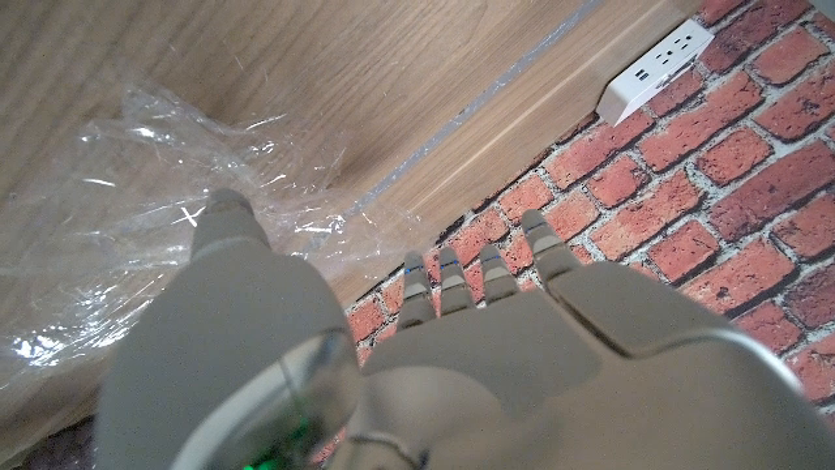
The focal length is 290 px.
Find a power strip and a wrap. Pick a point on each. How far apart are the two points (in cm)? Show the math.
Power strip: pixel (659, 59), depth ≈ 43.4 cm
Wrap: pixel (144, 196), depth ≈ 18.1 cm
Difference in the image plane ≈ 58.3 cm
Depth difference = 43.4 − 18.1 = 25.3 cm
Straight-line distance = √(difference in the image plane² + depth difference²) = √(58.3² + 25.3²) = 63.6 cm
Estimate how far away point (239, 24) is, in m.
0.14
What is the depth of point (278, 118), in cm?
19.1
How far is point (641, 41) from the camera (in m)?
0.41
